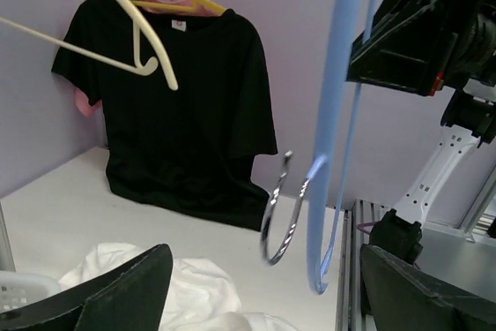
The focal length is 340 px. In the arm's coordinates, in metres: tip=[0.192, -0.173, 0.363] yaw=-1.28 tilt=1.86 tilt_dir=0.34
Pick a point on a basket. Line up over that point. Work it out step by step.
Basket: at (13, 290)
Going straight down, the gripper lands: below the picture
Error right in the picture: about -0.281 m
Error up in the picture: about 0.184 m
Picture right, in the arm's axes = (cos(yaw), sin(yaw)) = (cos(-1.28), sin(-1.28)) = (0.287, -0.958)
Picture up, in the arm's axes = (-sin(yaw), cos(yaw)) = (0.958, 0.287)
Move = error right * picture right + error up * picture up = -0.281 * (0.287, -0.958) + 0.184 * (0.958, 0.287) = (0.096, 0.322) m
Target = tip + move = (0.192, -0.173) + (0.096, 0.322) = (0.288, 0.149) m
Length of the move = sqrt(0.096^2 + 0.322^2) = 0.336 m
Lined up before the move (within 0.02 m)? 0.336 >= 0.02, so no
